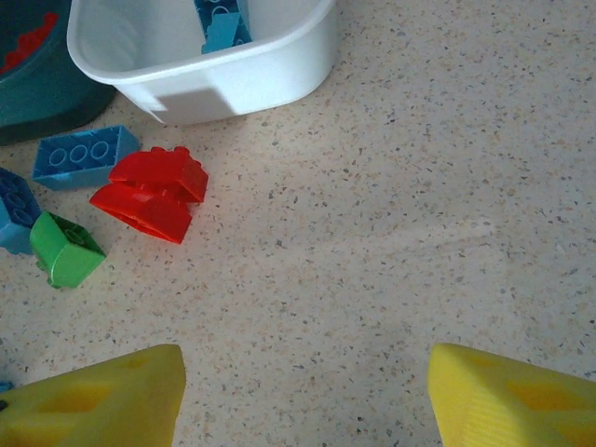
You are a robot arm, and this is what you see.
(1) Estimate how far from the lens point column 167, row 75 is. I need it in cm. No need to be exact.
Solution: It's roughly 19 centimetres from the lens.
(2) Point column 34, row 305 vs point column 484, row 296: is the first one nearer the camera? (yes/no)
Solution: no
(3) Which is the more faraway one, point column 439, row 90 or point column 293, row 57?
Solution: Point column 439, row 90, it's more distant.
